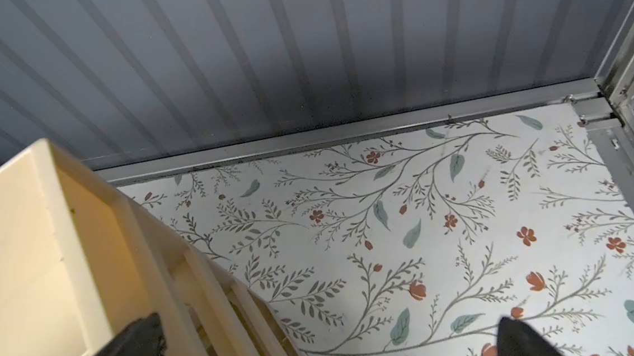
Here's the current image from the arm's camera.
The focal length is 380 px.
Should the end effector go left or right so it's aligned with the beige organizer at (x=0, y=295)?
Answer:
Left, no doubt.
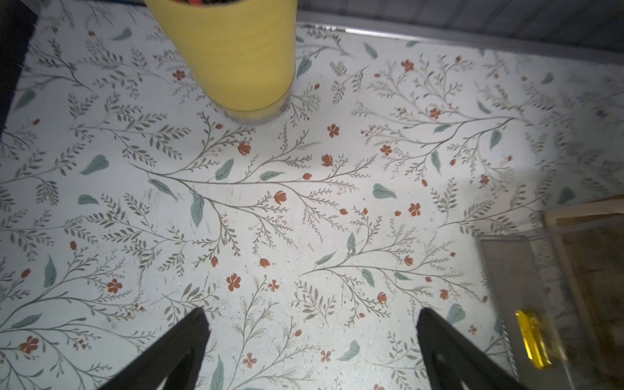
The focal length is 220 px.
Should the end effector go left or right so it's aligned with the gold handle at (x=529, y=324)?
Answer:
Right, no doubt.
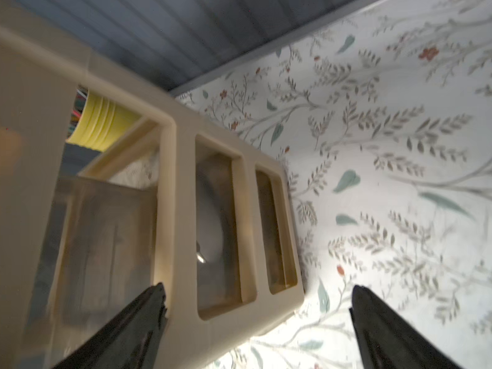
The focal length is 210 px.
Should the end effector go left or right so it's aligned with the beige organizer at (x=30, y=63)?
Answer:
Left, no doubt.
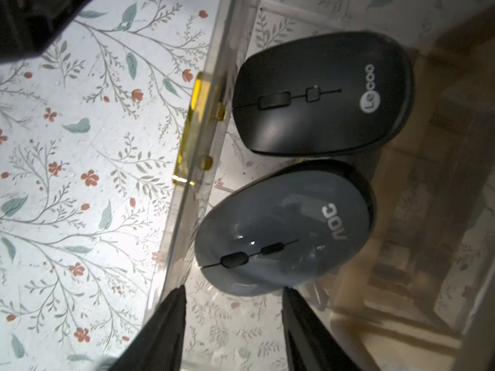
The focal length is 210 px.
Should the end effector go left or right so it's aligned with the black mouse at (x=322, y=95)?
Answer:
Right, no doubt.
